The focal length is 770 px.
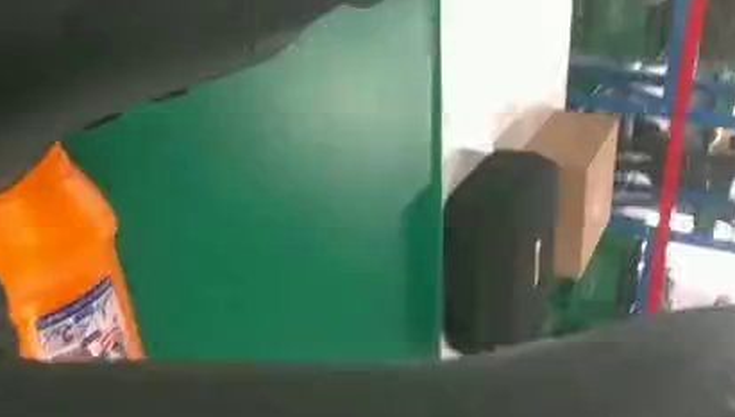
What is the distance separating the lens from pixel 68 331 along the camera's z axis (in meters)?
0.412

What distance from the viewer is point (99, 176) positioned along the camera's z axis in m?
0.476

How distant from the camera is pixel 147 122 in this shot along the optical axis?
0.502 m

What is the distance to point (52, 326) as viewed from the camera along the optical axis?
40.0 centimetres
